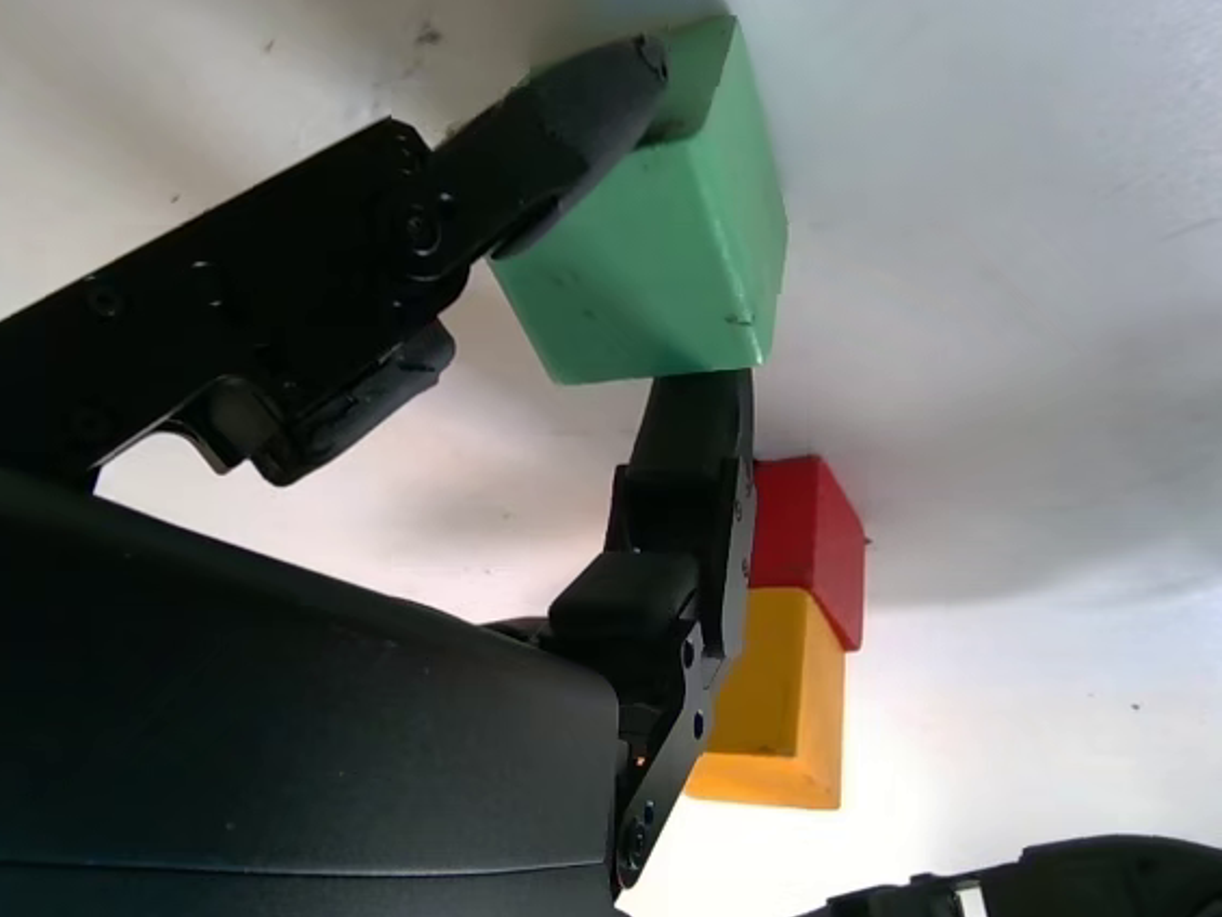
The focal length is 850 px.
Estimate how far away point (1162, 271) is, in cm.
17.9
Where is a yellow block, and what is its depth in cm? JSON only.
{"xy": [773, 753], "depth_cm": 20.8}
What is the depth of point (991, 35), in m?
0.15
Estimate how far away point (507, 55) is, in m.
0.17
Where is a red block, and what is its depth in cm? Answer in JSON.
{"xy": [812, 541], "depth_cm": 23.7}
